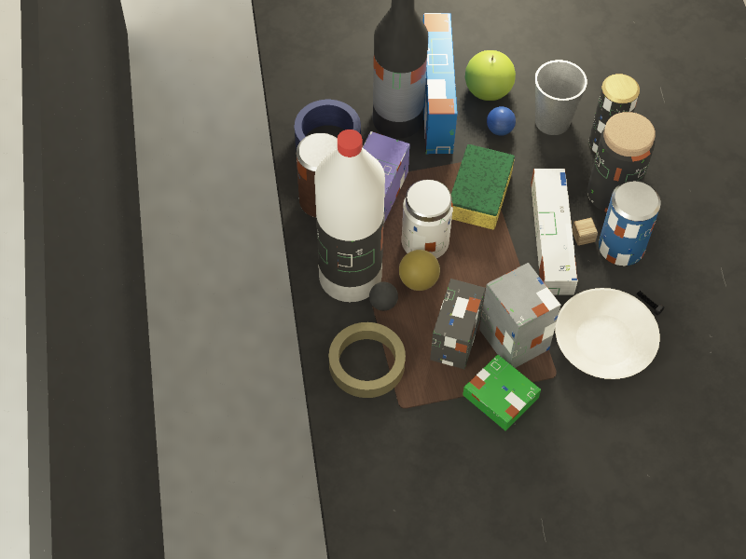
Input: Could you estimate how far the block @ x=585, y=231 is from the camera? Measure in m.
Output: roughly 1.88 m
Input: Quick one: depth of the box @ x=554, y=230? Measure in m.
Output: roughly 1.87 m
Input: From the viewpoint of this shot, is point x=289, y=320 under 4 m away?
Output: yes
Input: Of point x=161, y=279 and point x=644, y=347, which sits deeper in the scene?
Output: point x=161, y=279
Input: Distance of point x=613, y=252 from camera < 0.9 m?
Output: no
Input: Which sits in front relative to the camera, point x=17, y=400 or point x=109, y=227?
Output: point x=109, y=227
Input: Is the separation between the plate @ x=607, y=334 and the camera under 1 m?
Output: no
